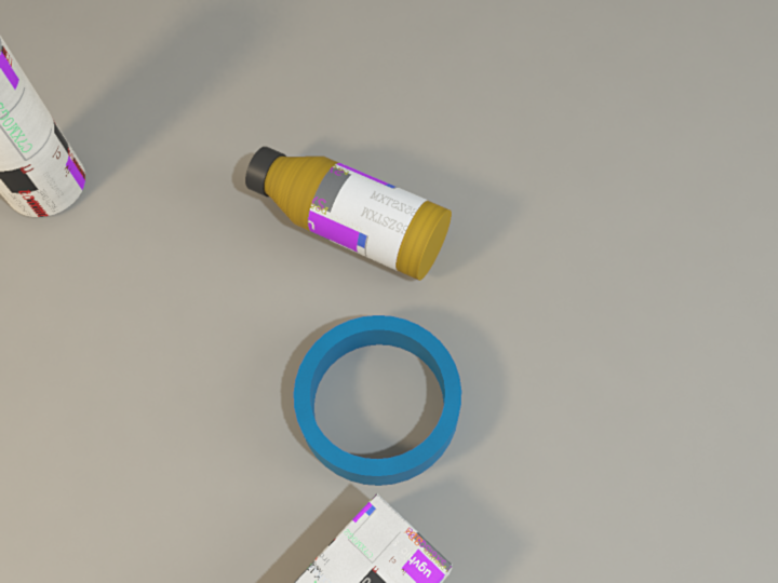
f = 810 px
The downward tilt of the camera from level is 64°.
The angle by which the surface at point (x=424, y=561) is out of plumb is 90°.
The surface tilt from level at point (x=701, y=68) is 0°.
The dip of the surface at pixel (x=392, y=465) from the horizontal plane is 0°.
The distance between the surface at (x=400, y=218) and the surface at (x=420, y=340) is 7.3 cm.
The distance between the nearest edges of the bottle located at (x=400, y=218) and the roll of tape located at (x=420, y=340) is 2.9 cm.
